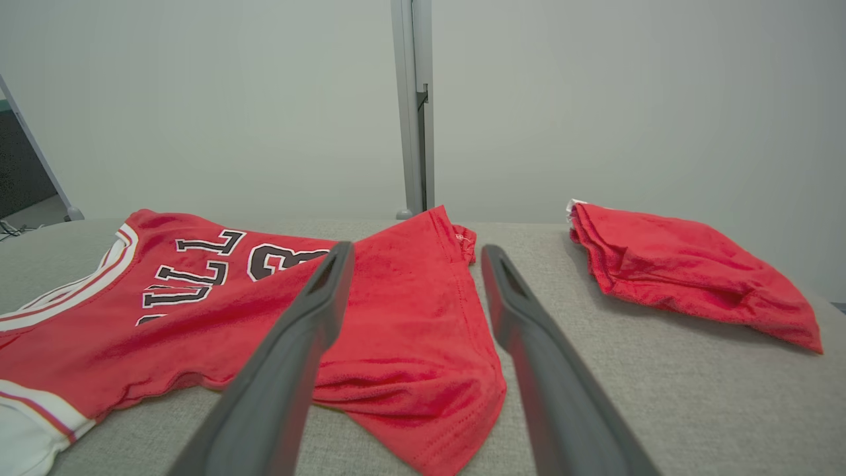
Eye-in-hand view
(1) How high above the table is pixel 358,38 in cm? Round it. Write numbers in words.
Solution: Twenty centimetres.
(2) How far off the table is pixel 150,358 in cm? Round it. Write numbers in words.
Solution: Two centimetres.
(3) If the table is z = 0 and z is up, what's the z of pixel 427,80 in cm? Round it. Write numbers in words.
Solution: Thirteen centimetres.
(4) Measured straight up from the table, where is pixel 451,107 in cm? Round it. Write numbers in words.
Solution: Eight centimetres.
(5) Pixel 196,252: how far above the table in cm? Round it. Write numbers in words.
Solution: Three centimetres.
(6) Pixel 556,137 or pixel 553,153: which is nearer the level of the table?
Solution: Pixel 553,153.
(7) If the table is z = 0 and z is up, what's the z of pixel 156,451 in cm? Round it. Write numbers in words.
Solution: Zero centimetres.
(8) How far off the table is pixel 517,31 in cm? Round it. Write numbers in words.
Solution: Twenty centimetres.
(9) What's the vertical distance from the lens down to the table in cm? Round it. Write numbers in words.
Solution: Nineteen centimetres.
